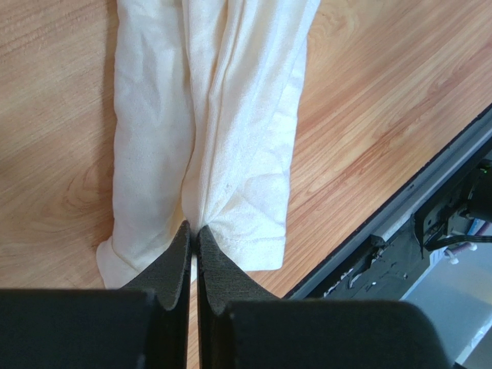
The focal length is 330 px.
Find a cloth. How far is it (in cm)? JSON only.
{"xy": [211, 53], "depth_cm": 14.1}
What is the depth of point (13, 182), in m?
0.14
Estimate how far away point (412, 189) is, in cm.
33.3
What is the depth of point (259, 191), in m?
0.17
